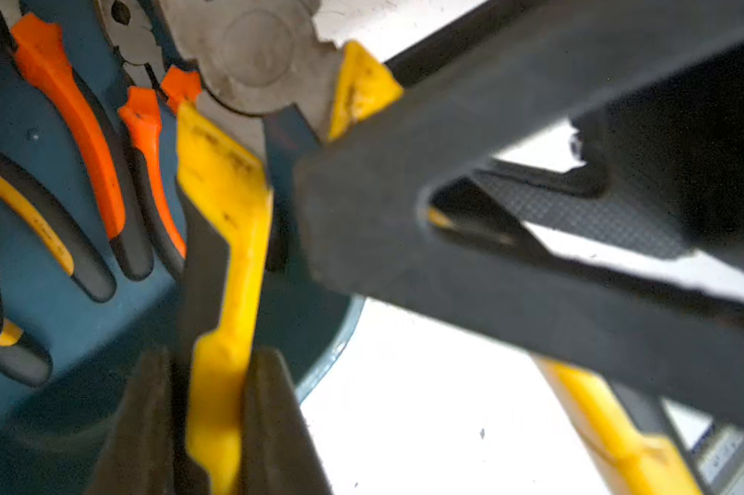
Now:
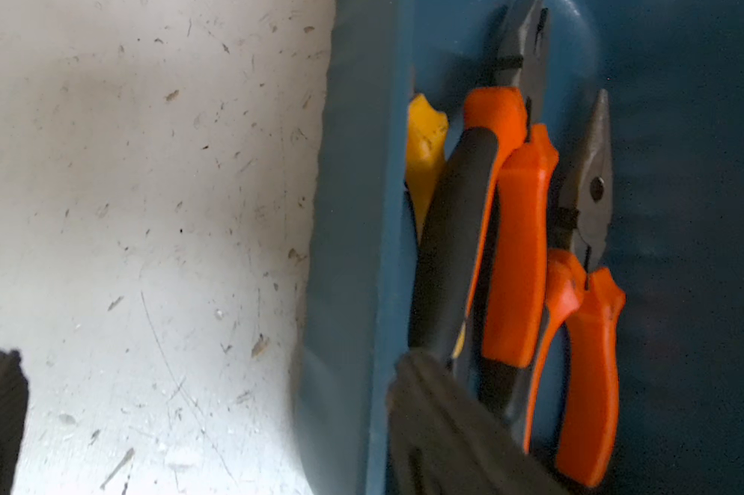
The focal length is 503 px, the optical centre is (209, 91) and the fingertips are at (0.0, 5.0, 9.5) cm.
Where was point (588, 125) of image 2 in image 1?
out of view
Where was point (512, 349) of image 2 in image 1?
[111, 221]
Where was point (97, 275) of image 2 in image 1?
out of view
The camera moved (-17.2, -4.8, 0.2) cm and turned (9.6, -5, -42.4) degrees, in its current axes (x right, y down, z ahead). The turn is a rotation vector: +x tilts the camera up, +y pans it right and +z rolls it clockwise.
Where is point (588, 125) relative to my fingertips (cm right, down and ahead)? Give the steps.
Match in image 1: out of view, so can't triangulate
Depth by eye ~ 22.7 cm
Right of the camera = (x - centre x) * depth / focal length = (588 - 209) * 22.7 / 503 = 17.1 cm
Down from the camera = (y - centre y) * depth / focal length = (125 - 91) * 22.7 / 503 = 1.5 cm
Offset = (right, down, depth) - fingertips = (17.1, 1.5, 22.7) - (0.0, 5.0, 9.5) = (17.1, -3.5, 13.2) cm
Between the fingers? no
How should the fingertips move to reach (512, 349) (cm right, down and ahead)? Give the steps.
Match in image 1: (111, 221)
Lens distortion: small
With the camera's turn undone = (111, 221) rotated by (-9.6, 5, 42.4) degrees = (56, 215)
Disparity in x = 56 - 512 = -456 px
Pixels from centre = 56 - 209 = -153 px
Depth = (focal length * move right - pixels from centre * move ahead) / disparity = (503 * (-17.2) - (-153) * 0.2) / (-456) = (-8651.6 - (-30.6)) / (-456) = -8621 / (-456) = 18.9 cm
Right of the camera ~ 11.4 cm
Down from the camera ~ 9.1 cm
Offset = (right, down, depth) - fingertips = (11.4, 9.1, 18.9) - (0.0, 5.0, 9.5) = (11.4, 4.1, 9.4) cm
Between the fingers? no
